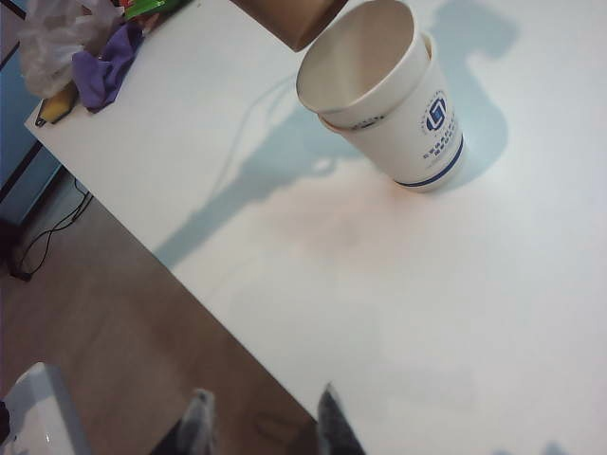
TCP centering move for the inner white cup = right by 41 millimetres; up by 32 millimetres
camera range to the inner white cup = 257 millimetres
